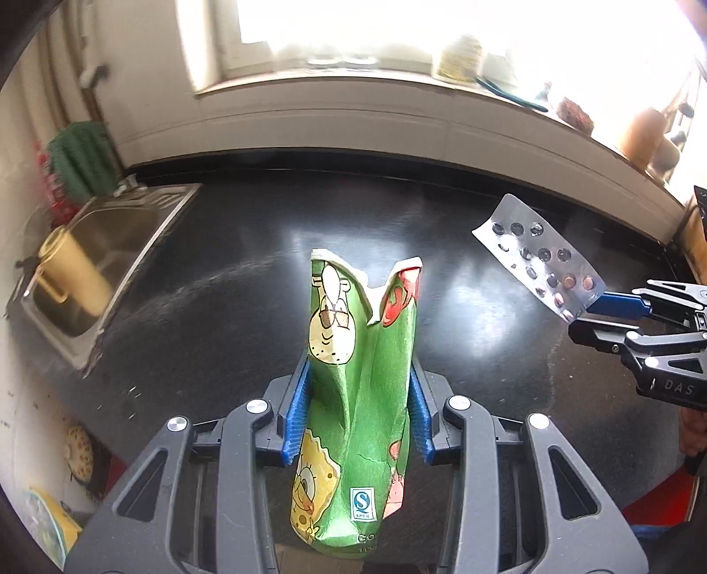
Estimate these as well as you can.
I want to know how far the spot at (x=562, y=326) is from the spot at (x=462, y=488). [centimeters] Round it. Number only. 33
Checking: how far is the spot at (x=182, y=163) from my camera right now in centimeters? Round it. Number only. 46
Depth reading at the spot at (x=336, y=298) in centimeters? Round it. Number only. 10
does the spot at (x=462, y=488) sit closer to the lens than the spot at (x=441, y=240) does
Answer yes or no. yes
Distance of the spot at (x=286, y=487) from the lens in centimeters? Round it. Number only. 18
